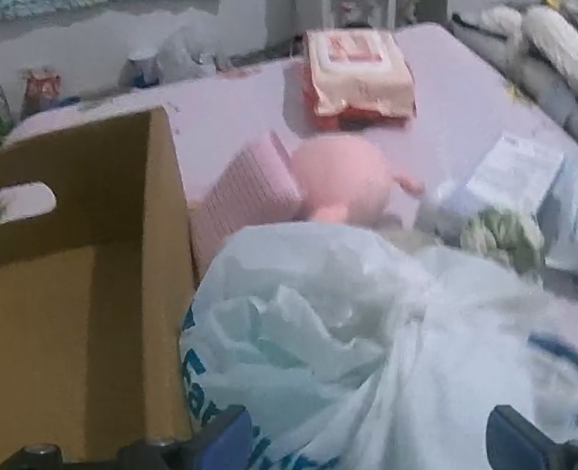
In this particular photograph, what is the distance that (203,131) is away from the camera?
1.847ft

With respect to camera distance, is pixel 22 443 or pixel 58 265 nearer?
pixel 22 443

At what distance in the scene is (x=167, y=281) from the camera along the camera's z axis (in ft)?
0.88

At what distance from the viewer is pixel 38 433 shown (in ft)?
1.02

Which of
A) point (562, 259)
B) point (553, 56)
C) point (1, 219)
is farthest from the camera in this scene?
point (553, 56)

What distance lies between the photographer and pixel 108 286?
1.314 ft

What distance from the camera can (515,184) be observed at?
422 mm

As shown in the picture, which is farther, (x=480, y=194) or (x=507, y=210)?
(x=480, y=194)

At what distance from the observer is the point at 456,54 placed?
65.6 cm

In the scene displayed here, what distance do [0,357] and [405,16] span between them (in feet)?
5.37

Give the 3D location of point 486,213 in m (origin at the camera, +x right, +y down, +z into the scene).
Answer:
(0.131, -0.016, 0.350)

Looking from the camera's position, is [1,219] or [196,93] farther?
[196,93]

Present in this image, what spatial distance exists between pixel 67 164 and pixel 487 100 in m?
0.43

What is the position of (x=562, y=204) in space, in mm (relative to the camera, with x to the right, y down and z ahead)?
(206, -27, 380)

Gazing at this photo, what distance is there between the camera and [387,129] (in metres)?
0.54

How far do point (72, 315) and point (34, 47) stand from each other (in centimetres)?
151.4

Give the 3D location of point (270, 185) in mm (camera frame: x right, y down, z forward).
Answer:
(-12, -33, 364)

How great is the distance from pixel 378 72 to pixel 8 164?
1.173 feet

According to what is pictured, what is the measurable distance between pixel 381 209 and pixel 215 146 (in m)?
0.21

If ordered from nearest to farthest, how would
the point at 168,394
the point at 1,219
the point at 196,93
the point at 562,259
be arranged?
the point at 168,394
the point at 562,259
the point at 1,219
the point at 196,93

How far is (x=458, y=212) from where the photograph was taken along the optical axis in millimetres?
364

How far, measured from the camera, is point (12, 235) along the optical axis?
41.3 centimetres

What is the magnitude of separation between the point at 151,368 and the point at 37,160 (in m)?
0.24
